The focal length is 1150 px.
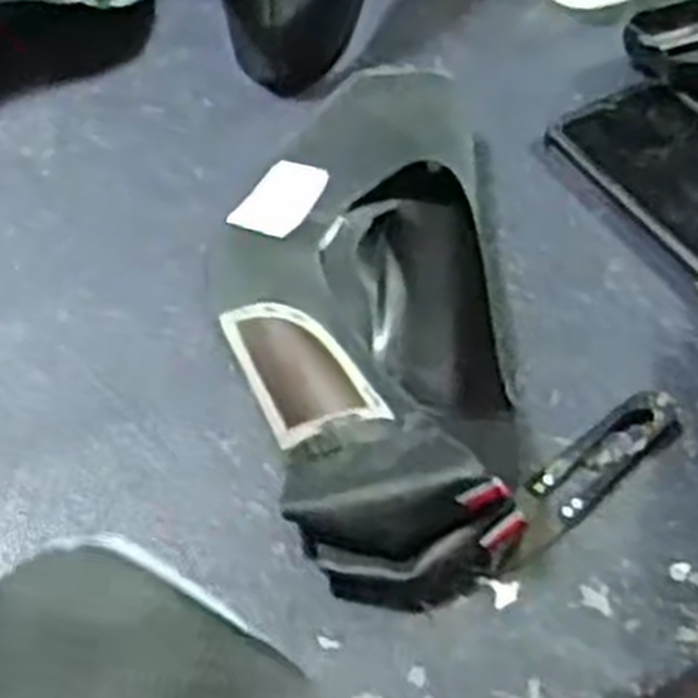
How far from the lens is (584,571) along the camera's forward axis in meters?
0.425

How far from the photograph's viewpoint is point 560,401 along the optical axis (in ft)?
1.516

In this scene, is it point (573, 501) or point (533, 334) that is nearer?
point (573, 501)

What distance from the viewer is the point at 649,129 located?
1.834ft

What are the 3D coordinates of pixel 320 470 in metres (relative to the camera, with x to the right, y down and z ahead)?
(-0.011, 0.044, 0.426)

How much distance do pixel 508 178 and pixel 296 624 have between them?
24.0 centimetres

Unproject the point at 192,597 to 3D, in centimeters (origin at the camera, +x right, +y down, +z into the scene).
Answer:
(-4.1, 6.4, 30.4)

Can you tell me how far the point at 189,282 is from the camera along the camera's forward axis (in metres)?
0.490

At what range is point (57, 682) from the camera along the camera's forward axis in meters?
0.276

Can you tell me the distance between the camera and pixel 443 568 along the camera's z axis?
16.00 inches

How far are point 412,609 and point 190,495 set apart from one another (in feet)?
0.300

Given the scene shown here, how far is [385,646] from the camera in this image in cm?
40.3

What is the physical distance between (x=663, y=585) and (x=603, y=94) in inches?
10.73

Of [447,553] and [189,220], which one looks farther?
[189,220]

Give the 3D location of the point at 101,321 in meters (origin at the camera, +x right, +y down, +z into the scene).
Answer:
(-0.104, -0.012, 0.476)

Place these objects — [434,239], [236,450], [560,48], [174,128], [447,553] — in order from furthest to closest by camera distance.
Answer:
[560,48] → [174,128] → [434,239] → [236,450] → [447,553]

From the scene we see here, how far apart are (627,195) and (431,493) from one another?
217 mm

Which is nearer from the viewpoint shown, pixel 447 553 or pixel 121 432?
pixel 447 553

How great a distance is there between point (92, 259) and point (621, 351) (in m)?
0.229

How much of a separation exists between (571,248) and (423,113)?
0.294ft

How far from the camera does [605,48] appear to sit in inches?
24.07

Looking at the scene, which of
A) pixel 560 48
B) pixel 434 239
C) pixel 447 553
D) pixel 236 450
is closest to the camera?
pixel 447 553

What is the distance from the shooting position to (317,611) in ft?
1.350
